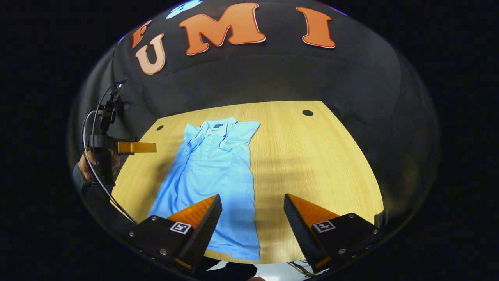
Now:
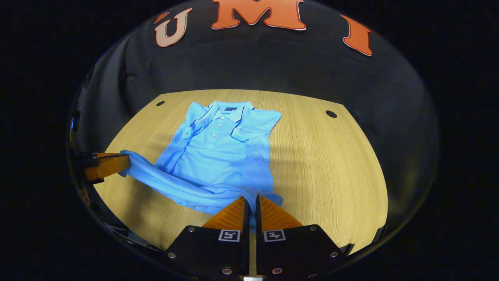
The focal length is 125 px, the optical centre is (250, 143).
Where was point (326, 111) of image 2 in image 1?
[303, 111]
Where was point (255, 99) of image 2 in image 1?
[239, 112]
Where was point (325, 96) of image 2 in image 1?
[302, 97]
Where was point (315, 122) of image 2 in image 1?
[291, 124]
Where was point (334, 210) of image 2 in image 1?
[311, 197]
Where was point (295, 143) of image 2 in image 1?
[271, 145]
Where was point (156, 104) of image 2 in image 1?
[157, 129]
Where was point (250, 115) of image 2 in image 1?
[233, 129]
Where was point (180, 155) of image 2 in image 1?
[183, 168]
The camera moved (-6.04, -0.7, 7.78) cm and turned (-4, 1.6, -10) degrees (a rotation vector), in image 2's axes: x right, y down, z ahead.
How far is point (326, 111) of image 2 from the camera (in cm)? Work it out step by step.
Same point in image 1: (303, 111)
Lens distortion: too large to triangulate
Estimated depth ≈ 43.1 cm
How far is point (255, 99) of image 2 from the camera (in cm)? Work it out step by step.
Same point in image 1: (239, 112)
Lens distortion: too large to triangulate
Estimated depth ≈ 48.3 cm
